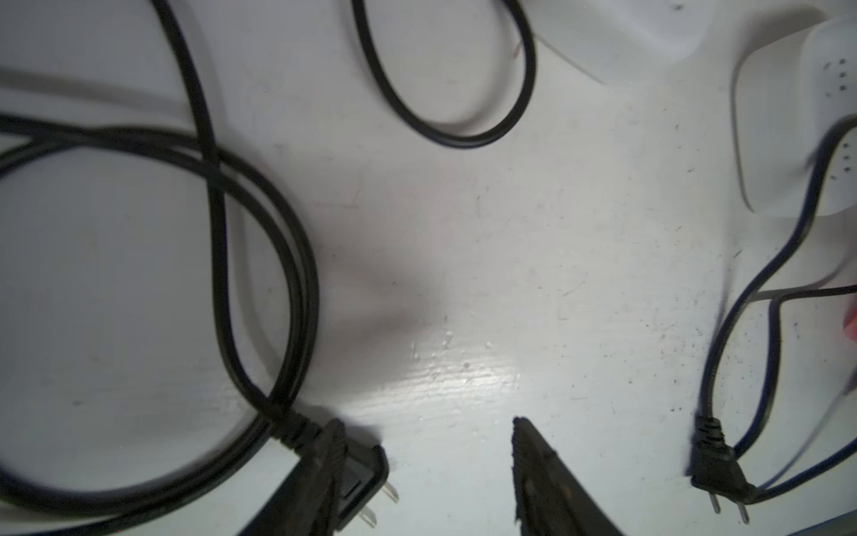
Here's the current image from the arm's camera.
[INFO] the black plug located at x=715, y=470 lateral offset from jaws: right by 17.7 centimeters
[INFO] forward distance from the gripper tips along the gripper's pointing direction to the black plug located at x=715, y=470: 4.8 centimeters
